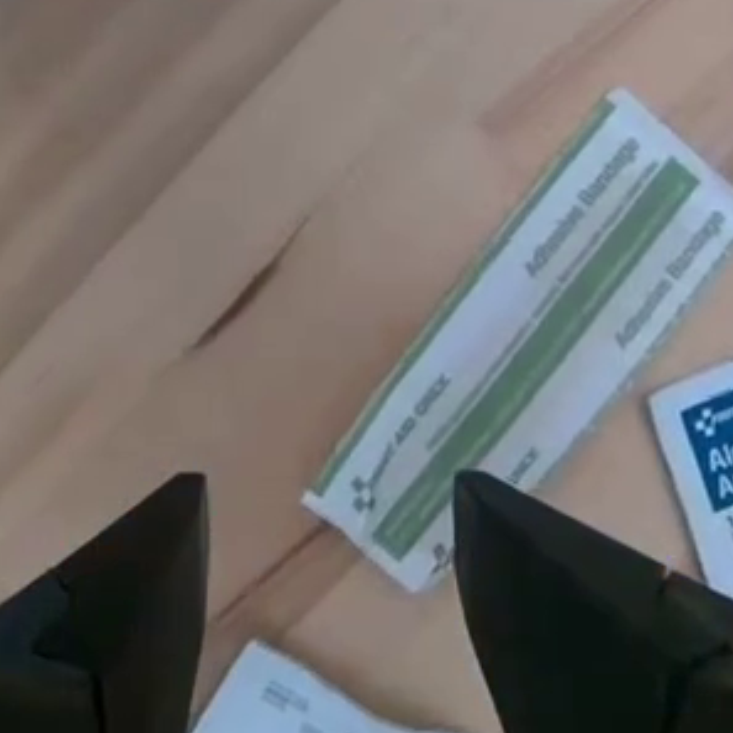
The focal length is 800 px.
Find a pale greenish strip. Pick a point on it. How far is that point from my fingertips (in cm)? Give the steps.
Where the fingertips would meet: pixel (337, 514), depth ≈ 11.0 cm
Pale greenish strip: pixel (549, 331), depth ≈ 13.9 cm
Forward = object depth − fingertip depth = 13.9 − 11.0 = 2.9 cm
Right of the fingertips ≈ 4.0 cm
Down from the fingertips ≈ -2.7 cm
Distance = √(forward² + right² + down²) = √(2.9² + 4.0² + (-2.7)²) = 5.6 cm
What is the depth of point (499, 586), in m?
0.09
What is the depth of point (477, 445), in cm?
14.1
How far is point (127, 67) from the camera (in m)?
0.13
